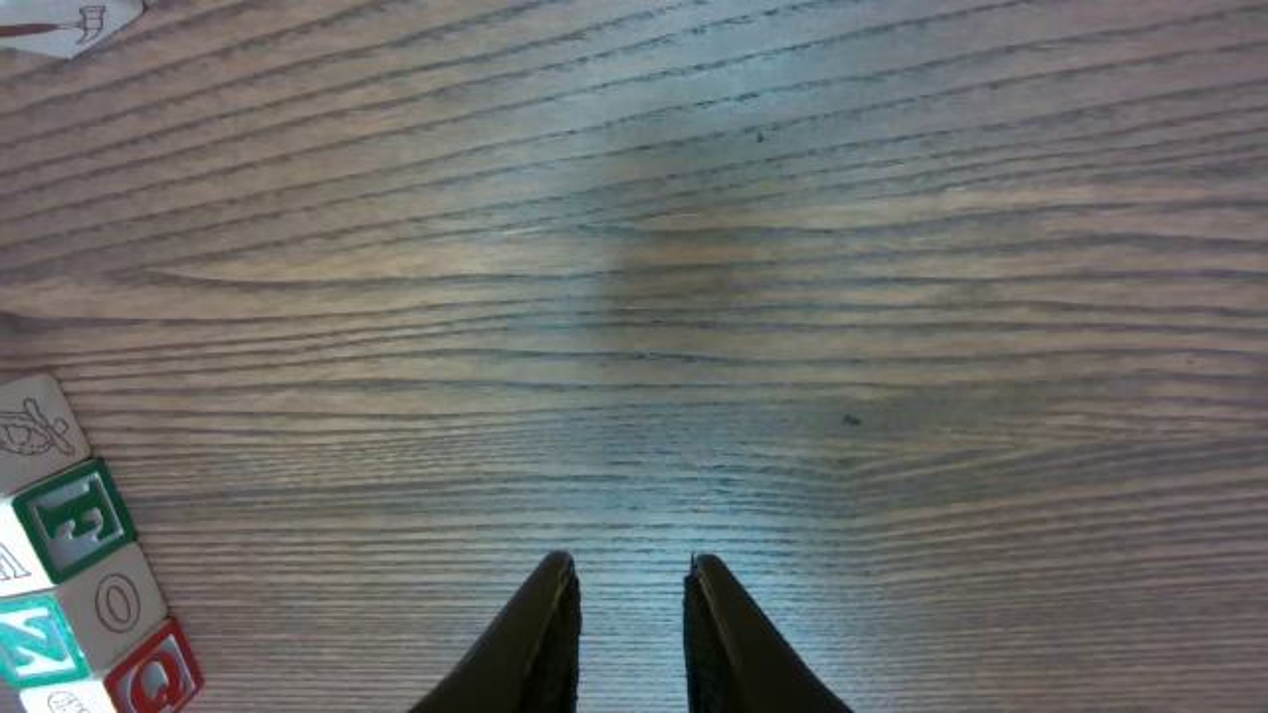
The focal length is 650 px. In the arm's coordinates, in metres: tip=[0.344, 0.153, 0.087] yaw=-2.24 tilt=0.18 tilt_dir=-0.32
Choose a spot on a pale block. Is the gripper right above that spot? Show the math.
Pale block: pixel (42, 436)
Going straight down, the gripper lands at: (650, 391)
Error right in the image ≈ -0.188 m
Error up in the image ≈ -0.017 m
Image right, in the arm's axes = (cos(yaw), sin(yaw)) = (cos(-2.24), sin(-2.24)) = (-0.620, -0.784)
Image up, in the arm's axes = (-sin(yaw), cos(yaw)) = (0.784, -0.620)
Move = error right × image right + error up × image up = -0.188 × (-0.620, -0.784) + (-0.017) × (0.784, -0.620) = (0.103, 0.158) m
Target = tip + move = (0.344, 0.153) + (0.103, 0.158) = (0.447, 0.311) m
Length of the move = √(0.103² + 0.158²) = 0.189 m
Lined up (within 0.02 m)? 0.189 ≥ 0.02, so no
